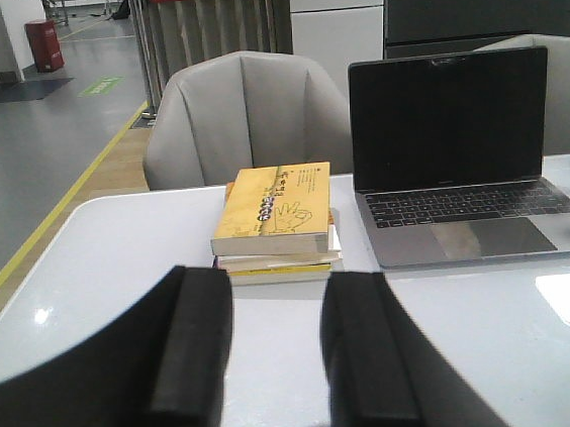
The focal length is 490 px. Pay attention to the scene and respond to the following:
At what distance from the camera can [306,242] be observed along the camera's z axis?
605mm

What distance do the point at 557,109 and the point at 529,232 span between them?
514 mm

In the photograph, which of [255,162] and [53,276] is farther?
[255,162]

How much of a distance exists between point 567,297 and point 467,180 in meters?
0.284

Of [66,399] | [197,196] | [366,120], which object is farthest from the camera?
[197,196]

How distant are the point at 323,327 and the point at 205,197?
0.771 metres

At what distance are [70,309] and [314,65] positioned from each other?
0.769 meters

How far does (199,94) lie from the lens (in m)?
1.098

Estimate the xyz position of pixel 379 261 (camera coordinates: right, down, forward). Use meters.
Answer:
(0.120, 0.061, 0.637)

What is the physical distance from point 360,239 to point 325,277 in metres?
0.108

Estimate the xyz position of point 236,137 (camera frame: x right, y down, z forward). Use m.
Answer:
(-0.112, -0.177, 1.147)

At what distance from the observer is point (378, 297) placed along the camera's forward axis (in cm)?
10.4

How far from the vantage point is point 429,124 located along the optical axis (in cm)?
77.6

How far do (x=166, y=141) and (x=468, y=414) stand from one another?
3.370ft

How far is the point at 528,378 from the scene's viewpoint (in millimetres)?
473

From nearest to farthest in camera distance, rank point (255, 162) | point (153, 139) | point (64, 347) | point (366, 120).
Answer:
point (64, 347), point (366, 120), point (153, 139), point (255, 162)

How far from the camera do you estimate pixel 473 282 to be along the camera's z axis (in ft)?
1.971

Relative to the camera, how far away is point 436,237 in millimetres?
675

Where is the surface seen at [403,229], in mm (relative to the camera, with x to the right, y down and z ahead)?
(167, 22, 700)

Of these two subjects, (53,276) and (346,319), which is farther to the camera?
(53,276)

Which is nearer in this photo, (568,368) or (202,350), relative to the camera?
(202,350)

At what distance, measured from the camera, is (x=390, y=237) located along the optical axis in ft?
2.248

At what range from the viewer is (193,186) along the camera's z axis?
110.4 centimetres
